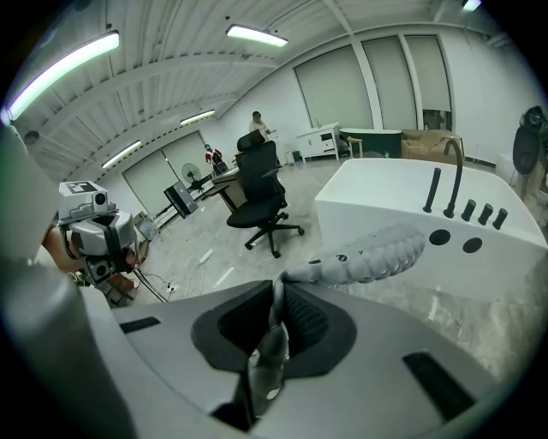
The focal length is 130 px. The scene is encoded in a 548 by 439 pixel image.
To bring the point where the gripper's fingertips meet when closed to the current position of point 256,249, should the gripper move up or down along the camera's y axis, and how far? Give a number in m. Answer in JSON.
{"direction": "down", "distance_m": 0.294}

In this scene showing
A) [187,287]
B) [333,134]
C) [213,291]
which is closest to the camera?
[213,291]

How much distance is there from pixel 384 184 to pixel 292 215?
1165 millimetres

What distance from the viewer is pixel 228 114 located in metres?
4.166

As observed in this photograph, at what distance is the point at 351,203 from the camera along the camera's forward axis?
0.605 m

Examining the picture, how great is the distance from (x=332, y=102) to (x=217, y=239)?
3798mm

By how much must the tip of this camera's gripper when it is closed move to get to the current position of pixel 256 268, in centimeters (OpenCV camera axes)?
(-19.6, 43.5, 108.8)

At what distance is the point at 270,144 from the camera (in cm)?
124.0

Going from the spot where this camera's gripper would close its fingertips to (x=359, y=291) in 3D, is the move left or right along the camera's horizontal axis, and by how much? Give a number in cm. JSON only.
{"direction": "right", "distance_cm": 55.5}

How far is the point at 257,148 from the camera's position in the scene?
1.307 meters

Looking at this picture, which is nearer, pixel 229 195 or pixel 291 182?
pixel 229 195

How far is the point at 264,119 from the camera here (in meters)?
3.577

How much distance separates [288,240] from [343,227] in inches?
27.77

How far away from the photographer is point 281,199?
3.835ft

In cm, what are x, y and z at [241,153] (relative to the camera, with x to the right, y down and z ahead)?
(-41.5, -74.6, 139.7)

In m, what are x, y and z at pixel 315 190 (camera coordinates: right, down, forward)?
(0.598, -0.429, 1.983)

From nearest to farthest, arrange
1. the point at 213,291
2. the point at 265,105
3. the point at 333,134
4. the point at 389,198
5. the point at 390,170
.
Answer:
the point at 389,198
the point at 390,170
the point at 213,291
the point at 333,134
the point at 265,105

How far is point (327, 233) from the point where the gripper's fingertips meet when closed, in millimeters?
842

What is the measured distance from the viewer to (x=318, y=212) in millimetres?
797

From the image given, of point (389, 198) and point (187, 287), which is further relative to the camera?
point (187, 287)

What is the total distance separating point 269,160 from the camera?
126.4cm

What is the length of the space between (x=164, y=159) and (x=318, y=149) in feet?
17.399

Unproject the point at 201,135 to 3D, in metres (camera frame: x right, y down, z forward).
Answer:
(-3.108, -3.362, 4.366)

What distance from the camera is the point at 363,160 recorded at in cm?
95.9

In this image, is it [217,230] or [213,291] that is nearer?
[213,291]

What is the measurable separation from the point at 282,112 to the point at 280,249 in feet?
12.512

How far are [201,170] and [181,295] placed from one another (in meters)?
4.964
